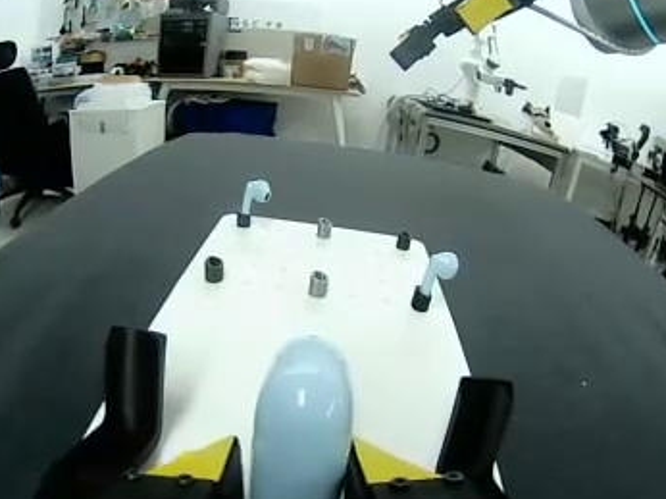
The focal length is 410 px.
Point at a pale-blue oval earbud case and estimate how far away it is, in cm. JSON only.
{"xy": [301, 440], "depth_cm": 8.7}
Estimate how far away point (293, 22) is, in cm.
249.8
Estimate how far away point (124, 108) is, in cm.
181.3
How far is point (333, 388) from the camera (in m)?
0.093
